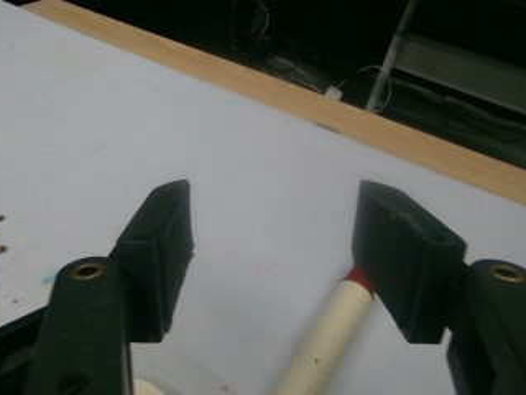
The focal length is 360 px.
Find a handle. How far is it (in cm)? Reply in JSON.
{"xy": [322, 338], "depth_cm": 21.2}
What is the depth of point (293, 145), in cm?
34.6
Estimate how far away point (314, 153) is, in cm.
33.9
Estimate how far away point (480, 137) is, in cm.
161.3
